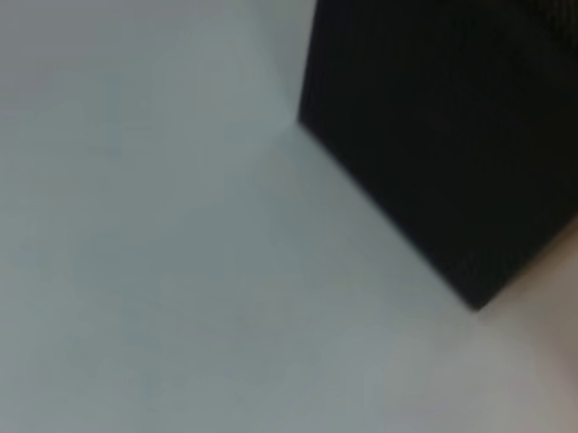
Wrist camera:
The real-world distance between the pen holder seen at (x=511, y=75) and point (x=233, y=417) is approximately 115 mm.
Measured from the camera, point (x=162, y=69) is 269 mm away.
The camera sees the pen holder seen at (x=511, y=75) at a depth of 169 mm.
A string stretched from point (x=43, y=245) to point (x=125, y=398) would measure 46 mm.
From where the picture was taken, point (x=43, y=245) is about 251 mm away.
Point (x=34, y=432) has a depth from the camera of 236 mm.
